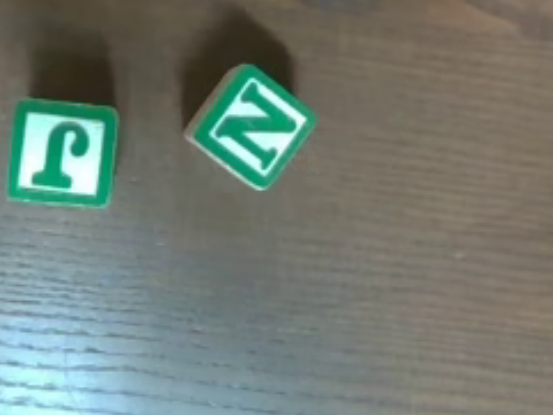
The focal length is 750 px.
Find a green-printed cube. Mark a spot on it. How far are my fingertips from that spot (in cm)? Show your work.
Where the fingertips would meet: pixel (243, 411), depth ~ 9.5 cm
Green-printed cube: pixel (253, 122), depth ~ 22.9 cm
Ahead = object depth - fingertip depth = 22.9 - 9.5 = 13.4 cm
Right of the fingertips ~ 0.2 cm
Down from the fingertips ~ -4.2 cm
Distance = sqrt(ahead**2 + right**2 + down**2) = sqrt(13.4**2 + 0.2**2 + (-4.2)**2) = 14.0 cm
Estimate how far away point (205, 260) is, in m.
0.259
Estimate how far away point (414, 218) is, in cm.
27.1
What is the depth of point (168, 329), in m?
0.258
